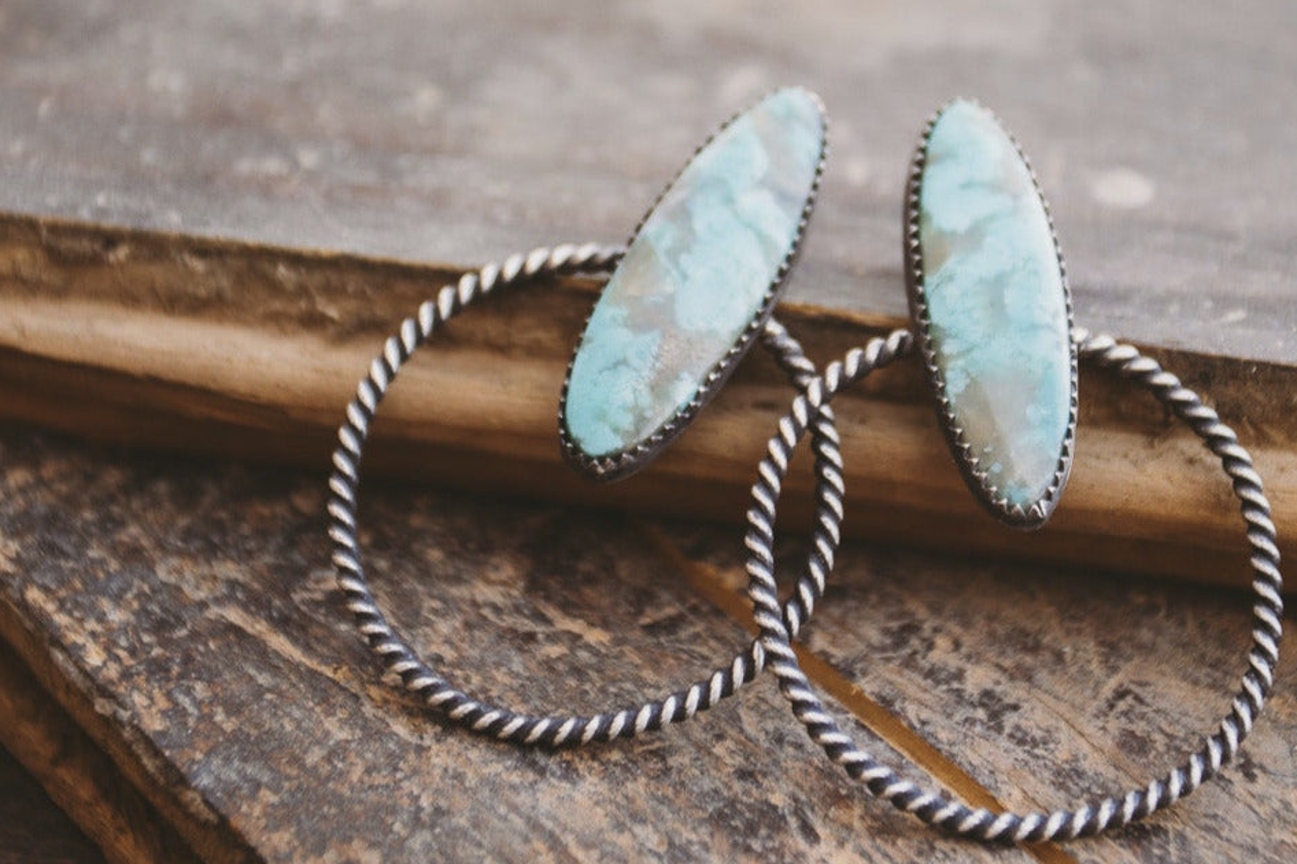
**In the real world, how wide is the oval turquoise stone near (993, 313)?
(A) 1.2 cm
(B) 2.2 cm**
A

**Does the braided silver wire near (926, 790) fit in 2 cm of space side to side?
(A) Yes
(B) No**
B

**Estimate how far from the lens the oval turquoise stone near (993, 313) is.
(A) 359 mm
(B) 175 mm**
B

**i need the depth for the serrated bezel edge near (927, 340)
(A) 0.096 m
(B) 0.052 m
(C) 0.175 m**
C

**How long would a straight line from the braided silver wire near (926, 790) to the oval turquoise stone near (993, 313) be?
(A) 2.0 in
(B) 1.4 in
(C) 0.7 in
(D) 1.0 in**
B

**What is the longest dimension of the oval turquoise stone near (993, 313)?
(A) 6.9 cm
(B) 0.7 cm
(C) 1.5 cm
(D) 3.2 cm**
D

